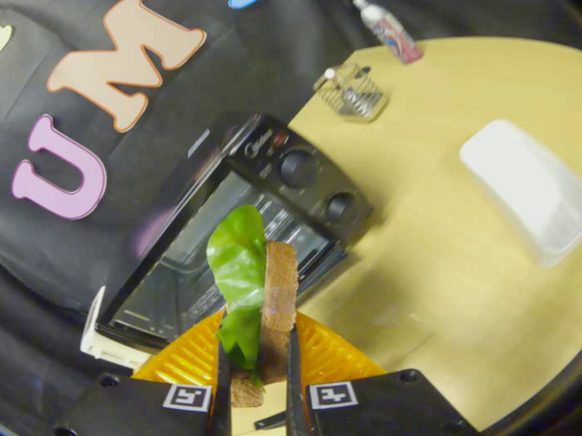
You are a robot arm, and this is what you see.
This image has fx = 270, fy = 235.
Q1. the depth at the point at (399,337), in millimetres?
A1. 213 millimetres.

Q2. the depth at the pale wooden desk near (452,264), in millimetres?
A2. 218 millimetres.

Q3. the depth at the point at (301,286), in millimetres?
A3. 301 millimetres.

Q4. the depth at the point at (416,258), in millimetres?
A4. 253 millimetres.

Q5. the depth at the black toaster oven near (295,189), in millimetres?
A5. 233 millimetres.

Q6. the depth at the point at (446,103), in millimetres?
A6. 329 millimetres.

